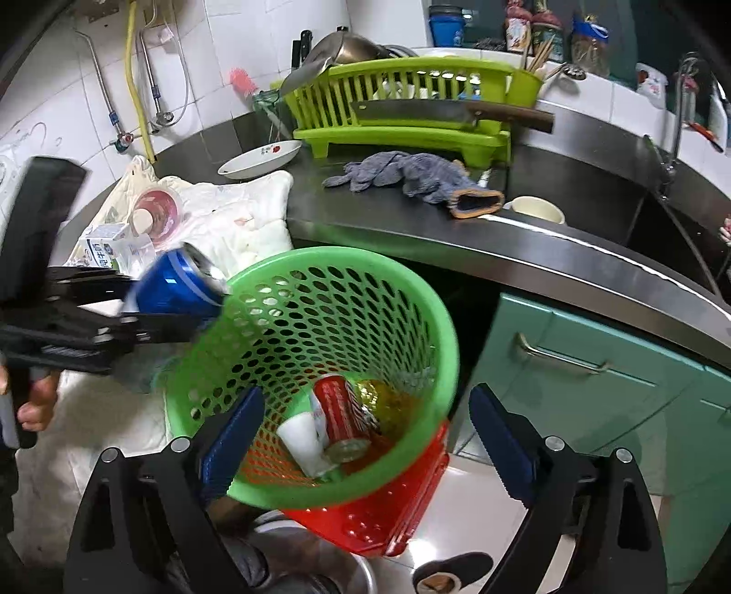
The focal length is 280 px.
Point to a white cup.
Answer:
(302, 439)

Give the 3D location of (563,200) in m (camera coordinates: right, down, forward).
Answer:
(0.286, -0.158, 0.307)

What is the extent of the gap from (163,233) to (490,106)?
0.511m

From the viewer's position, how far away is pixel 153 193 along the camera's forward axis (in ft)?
0.994

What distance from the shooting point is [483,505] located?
624mm

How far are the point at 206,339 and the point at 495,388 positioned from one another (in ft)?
1.265

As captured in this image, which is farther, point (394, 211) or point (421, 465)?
point (421, 465)

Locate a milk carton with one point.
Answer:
(103, 247)

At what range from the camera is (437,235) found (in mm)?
264

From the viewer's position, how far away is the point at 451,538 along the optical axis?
0.574 m

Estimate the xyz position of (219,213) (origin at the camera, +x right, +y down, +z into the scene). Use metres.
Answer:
(-0.203, -0.136, 0.339)

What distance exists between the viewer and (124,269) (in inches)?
11.42

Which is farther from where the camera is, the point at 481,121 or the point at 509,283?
the point at 481,121

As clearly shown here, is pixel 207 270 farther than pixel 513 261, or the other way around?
pixel 513 261

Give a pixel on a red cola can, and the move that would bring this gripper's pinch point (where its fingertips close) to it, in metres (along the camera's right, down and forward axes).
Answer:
(341, 421), offset (-0.030, 0.100, 0.200)

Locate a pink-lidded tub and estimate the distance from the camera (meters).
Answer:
[156,213], 0.359 meters

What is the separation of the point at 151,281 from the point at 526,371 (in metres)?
0.403

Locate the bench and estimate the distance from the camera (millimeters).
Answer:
(457, 229), 267 millimeters

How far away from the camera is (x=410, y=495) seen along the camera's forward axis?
341mm

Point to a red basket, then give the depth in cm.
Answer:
[389,512], 32.7 cm

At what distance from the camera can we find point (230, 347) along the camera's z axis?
0.311 metres

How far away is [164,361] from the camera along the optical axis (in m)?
0.164

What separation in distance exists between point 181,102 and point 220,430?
91.5cm
